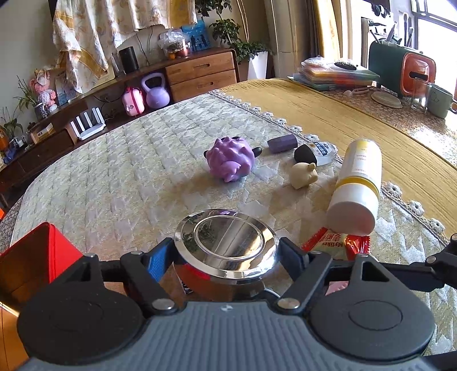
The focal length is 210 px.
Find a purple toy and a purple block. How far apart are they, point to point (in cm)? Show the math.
Purple toy: pixel (230, 157), depth ≈ 21.4 cm
Purple block: pixel (278, 144), depth ≈ 26.2 cm
Difference in the image plane ≈ 6.7 cm
Depth difference = 26.2 - 21.4 = 4.8 cm
Distance = √(difference in the image plane² + depth difference²) = √(6.7² + 4.8²) = 8.2 cm
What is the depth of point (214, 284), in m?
0.107
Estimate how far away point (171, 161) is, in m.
0.295
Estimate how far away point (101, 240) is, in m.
0.208
